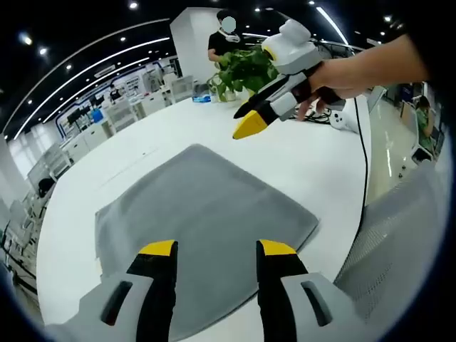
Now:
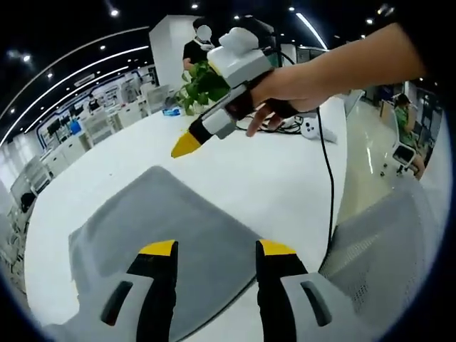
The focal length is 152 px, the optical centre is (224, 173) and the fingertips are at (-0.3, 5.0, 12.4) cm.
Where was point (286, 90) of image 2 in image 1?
[335, 80]
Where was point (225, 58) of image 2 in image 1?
[286, 47]
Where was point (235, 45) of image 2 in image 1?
[295, 36]
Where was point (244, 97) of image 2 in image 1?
[304, 83]
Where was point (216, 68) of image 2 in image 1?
[276, 56]
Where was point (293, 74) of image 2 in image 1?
[342, 65]
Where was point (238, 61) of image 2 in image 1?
[296, 51]
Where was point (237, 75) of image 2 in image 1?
[297, 63]
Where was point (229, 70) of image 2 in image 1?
[289, 58]
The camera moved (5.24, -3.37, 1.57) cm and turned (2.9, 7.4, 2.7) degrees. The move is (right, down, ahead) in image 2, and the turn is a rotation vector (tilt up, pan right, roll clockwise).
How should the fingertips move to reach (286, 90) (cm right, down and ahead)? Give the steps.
In image 1: (335, 80)
Lens distortion: too large to triangulate
Estimated depth ≈ 15.2 cm
Right of the camera ≈ 7.5 cm
Down from the camera ≈ -10.0 cm
From the fingertips = (right, down, depth) - fingertips = (7.5, -10.0, 15.2) - (-0.3, 5.0, 12.4) = (7.8, -15.0, 2.8) cm
Would closing now pinch that exact spot? no
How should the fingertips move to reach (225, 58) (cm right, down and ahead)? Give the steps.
In image 1: (286, 47)
Lens distortion: too large to triangulate
Estimated depth ≈ 15.1 cm
Right of the camera ≈ 0.2 cm
Down from the camera ≈ -14.5 cm
From the fingertips = (right, down, depth) - fingertips = (0.2, -14.5, 15.1) - (-0.3, 5.0, 12.4) = (0.5, -19.5, 2.7) cm
Would closing now pinch that exact spot? no
